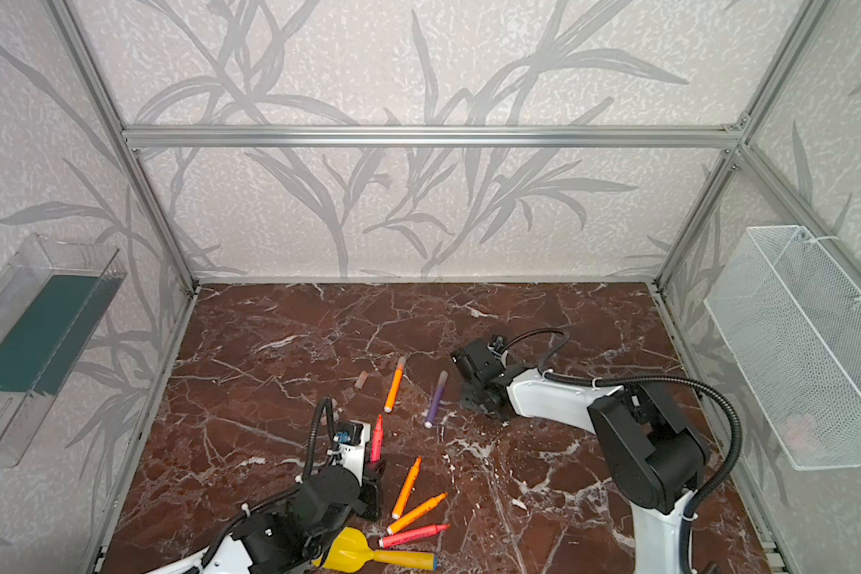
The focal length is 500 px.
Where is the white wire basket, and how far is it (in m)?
(820, 398), 0.785 m
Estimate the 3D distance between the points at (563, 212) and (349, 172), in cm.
49.1
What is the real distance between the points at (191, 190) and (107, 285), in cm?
40.5
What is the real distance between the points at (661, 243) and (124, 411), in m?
1.26
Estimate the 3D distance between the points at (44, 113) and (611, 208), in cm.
109.9
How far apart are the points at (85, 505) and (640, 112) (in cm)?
125.8
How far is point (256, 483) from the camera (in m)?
0.91
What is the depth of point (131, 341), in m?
1.04
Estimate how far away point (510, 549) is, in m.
0.84
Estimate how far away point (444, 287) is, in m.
1.23
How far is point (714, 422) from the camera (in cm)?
103.4
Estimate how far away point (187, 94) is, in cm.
91.6
